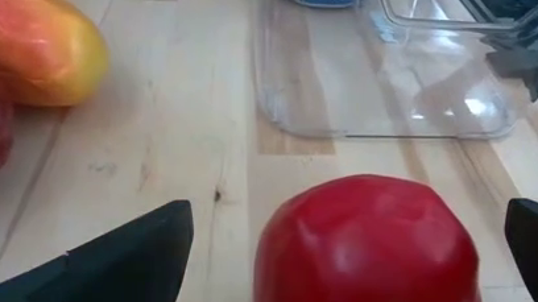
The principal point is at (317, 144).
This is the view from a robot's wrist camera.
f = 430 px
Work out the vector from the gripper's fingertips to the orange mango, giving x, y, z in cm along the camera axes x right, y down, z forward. (-12.9, -6.3, 6.8)
